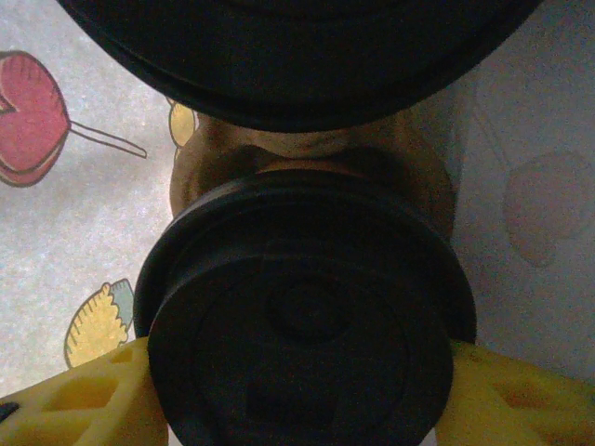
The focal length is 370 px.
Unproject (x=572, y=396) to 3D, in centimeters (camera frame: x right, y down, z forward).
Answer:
(4.9, 3.0, 6.4)

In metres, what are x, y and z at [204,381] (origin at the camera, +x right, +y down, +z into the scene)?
(-0.021, 0.034, 0.081)

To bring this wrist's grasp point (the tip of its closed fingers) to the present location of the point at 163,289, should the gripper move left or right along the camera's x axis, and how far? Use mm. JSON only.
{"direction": "left", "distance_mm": 33}

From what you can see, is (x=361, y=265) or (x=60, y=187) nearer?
(x=361, y=265)

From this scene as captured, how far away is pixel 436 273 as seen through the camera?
80 mm

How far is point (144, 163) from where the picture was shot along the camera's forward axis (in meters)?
0.129

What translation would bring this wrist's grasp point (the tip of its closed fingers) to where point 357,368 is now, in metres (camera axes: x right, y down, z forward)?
(0.011, -0.004, -0.015)

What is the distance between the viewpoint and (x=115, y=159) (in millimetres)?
114

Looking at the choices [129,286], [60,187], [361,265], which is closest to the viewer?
[361,265]

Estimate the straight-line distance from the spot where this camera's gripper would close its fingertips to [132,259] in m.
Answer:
0.071

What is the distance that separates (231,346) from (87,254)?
58mm

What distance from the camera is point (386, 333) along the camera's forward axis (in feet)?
0.240

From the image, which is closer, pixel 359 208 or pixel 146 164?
pixel 359 208

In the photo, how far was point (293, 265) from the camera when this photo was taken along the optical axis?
65 millimetres

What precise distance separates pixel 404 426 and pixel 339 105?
74mm

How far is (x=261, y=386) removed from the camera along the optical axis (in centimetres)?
8.1

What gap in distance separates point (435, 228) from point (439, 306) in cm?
1.7

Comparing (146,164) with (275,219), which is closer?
(275,219)

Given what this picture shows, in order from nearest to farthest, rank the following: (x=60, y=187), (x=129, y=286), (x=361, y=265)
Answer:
1. (x=361, y=265)
2. (x=60, y=187)
3. (x=129, y=286)

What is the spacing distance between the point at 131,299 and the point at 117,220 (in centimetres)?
2.9

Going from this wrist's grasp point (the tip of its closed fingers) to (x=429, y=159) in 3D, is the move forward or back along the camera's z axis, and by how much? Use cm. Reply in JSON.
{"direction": "forward", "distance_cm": 2.1}

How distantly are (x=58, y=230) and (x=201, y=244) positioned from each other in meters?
0.046

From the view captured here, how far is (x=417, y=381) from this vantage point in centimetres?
7.8

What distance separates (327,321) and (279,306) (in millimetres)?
10

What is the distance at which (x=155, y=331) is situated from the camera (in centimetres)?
7.5

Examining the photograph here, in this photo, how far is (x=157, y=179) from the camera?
0.137 metres

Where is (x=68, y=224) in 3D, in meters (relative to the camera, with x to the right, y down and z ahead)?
(-0.062, -0.001, 0.098)
